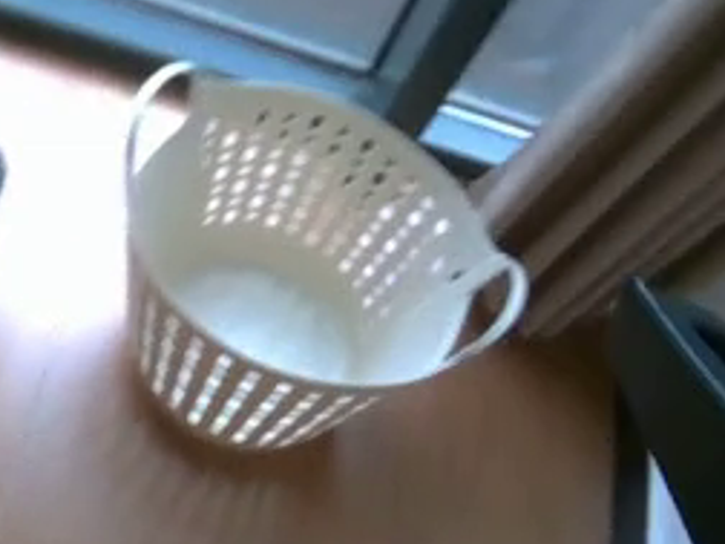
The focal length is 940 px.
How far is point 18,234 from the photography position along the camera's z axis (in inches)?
49.21

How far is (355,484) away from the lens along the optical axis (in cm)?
127.6

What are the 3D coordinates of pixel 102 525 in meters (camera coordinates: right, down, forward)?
(-0.322, 0.315, 1.103)

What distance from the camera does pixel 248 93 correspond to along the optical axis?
110.2cm

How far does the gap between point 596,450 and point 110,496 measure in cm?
74.3

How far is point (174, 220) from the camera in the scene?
3.940 feet

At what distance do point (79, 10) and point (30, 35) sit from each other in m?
0.086

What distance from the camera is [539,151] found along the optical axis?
120.7 centimetres

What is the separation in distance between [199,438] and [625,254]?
606mm

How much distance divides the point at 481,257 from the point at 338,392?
246mm

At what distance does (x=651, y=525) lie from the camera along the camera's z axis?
140.7cm

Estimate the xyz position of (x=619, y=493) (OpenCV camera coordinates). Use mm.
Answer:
(378, 334, 1444)

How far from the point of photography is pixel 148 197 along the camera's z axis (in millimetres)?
1094

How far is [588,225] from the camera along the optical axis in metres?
1.272

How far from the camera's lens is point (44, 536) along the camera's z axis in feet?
3.494

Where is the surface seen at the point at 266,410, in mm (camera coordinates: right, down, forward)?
(-110, 157, 1045)

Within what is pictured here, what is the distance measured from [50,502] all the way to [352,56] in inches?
33.21

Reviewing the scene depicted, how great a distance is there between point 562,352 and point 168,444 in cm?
65.6
